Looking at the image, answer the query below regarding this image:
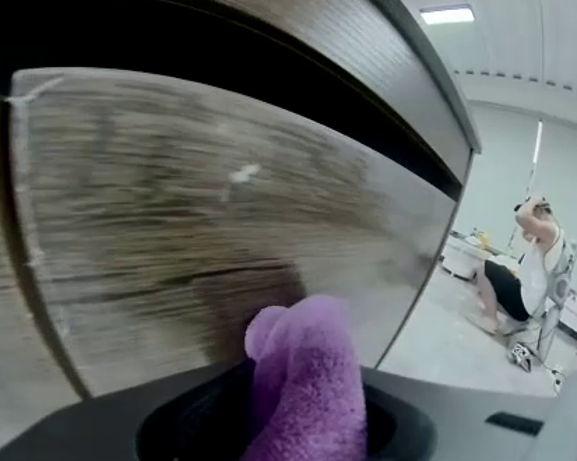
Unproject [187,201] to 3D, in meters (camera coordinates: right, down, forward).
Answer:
(-0.033, -0.010, 0.065)

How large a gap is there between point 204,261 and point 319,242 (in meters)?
0.06

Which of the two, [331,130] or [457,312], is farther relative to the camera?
[457,312]

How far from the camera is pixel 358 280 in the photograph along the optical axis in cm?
15.0

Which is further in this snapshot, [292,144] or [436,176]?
[436,176]

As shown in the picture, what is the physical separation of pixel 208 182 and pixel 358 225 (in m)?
0.09

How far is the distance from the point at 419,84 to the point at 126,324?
19.9 cm

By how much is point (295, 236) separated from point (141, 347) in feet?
0.27

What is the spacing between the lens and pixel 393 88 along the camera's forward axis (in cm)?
9.8

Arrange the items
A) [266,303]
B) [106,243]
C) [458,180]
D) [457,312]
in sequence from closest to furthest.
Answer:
[106,243], [266,303], [458,180], [457,312]

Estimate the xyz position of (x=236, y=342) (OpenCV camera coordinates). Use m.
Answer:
(-0.029, 0.064, 0.108)

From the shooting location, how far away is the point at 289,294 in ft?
0.36

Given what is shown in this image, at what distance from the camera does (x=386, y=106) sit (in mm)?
102

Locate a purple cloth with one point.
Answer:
(306,426)

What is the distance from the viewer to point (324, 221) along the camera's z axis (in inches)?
4.18

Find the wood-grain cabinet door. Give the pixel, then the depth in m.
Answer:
(173, 222), 0.064 m

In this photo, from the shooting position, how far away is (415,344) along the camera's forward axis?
3.076 feet

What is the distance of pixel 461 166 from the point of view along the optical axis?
212 millimetres

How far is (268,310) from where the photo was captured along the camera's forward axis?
0.11 m
